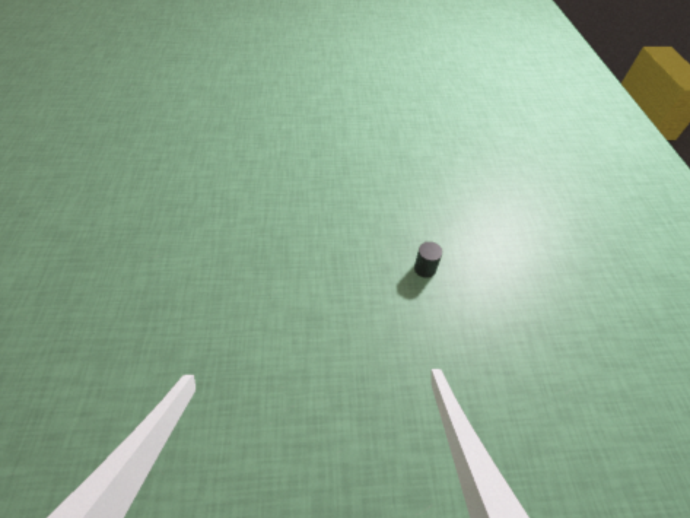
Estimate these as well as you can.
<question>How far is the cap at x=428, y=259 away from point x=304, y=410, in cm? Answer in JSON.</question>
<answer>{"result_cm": 15.8}</answer>
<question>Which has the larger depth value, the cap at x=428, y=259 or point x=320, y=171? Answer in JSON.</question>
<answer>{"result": "point x=320, y=171"}</answer>
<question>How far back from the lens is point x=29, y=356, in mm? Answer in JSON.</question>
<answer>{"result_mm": 317}</answer>
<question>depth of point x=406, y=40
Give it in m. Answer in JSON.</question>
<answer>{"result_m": 0.634}</answer>
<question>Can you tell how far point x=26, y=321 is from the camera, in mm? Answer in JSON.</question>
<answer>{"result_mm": 334}</answer>
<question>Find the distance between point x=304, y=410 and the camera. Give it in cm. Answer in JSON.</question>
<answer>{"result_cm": 29.5}</answer>
